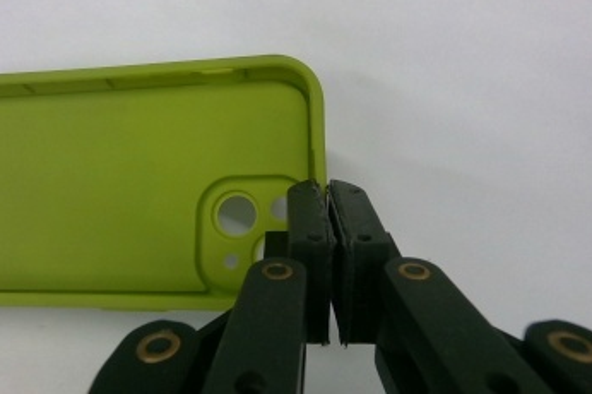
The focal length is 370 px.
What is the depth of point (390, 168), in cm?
15.4
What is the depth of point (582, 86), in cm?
16.3
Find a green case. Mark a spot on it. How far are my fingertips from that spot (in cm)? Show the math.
Where the fingertips would meet: pixel (319, 209), depth ≈ 11.2 cm
Green case: pixel (113, 173), depth ≈ 10.3 cm
Ahead = object depth - fingertip depth = 10.3 - 11.2 = -0.9 cm
Right of the fingertips ≈ -5.8 cm
Down from the fingertips ≈ -1.0 cm
Straight-line distance = √(ahead² + right² + down²) = √((-0.9)² + (-5.8)² + (-1.0)²) = 6.0 cm
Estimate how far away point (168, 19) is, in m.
0.172
